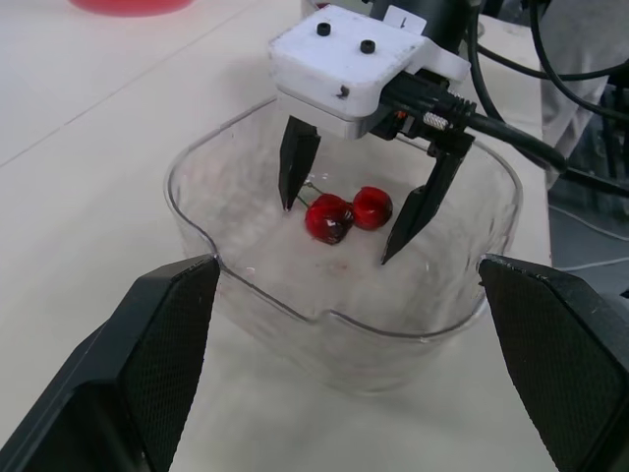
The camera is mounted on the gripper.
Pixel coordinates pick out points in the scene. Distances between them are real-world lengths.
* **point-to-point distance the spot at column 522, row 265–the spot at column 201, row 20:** 51.8 cm
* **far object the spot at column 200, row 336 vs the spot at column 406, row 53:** The spot at column 406, row 53
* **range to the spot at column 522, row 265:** 8.7 cm
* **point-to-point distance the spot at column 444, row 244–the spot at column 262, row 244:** 12.6 cm
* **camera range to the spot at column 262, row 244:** 25.2 cm
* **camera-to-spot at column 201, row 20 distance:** 48.1 cm
